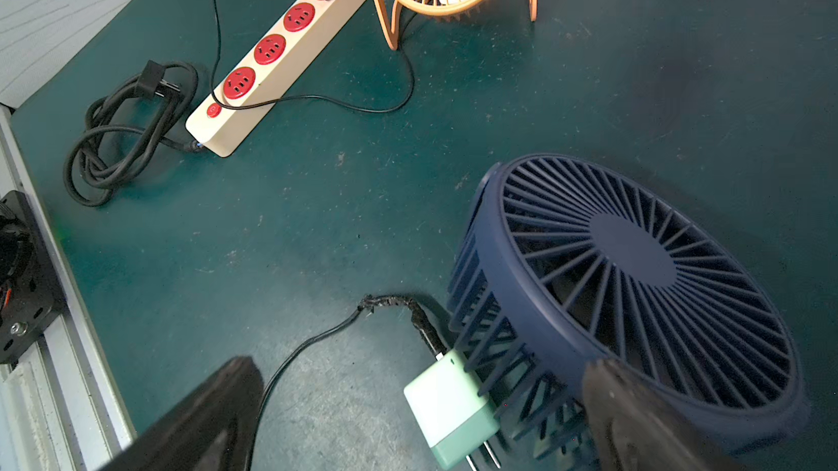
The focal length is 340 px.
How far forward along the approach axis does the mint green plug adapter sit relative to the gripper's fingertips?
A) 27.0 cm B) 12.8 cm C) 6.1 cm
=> C
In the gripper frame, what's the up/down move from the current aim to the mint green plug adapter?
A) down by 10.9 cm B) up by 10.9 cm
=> A
